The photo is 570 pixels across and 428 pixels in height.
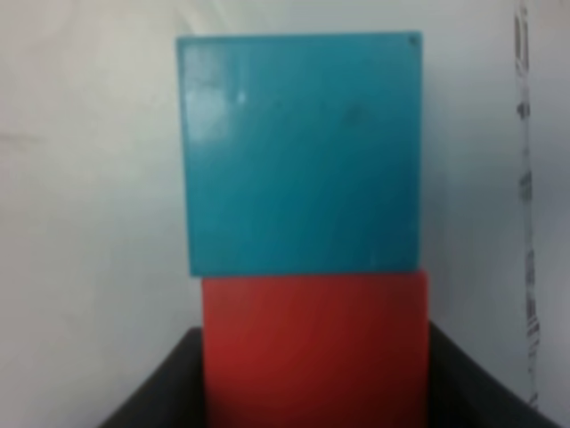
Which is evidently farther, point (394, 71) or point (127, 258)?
point (127, 258)

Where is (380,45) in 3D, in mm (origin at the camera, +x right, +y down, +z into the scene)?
(16, -28, 91)

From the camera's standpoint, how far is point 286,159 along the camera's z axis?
0.095 m

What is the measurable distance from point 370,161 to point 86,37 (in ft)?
0.233

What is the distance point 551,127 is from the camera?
128 mm

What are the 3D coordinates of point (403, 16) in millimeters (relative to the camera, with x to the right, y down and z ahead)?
(26, -44, 122)

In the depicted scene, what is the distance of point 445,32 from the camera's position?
0.404 ft

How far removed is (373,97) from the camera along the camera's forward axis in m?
0.093

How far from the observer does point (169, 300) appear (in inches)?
5.13

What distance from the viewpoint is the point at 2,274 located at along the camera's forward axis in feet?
0.418

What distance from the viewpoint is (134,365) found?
0.110 m

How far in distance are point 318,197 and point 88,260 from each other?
0.205 feet

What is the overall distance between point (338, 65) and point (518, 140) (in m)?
0.058

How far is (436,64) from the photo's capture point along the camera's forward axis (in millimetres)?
124

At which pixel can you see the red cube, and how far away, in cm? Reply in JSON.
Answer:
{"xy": [313, 348], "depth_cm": 10.3}

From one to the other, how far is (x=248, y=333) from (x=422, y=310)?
33 mm

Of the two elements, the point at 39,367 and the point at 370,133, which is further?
the point at 39,367
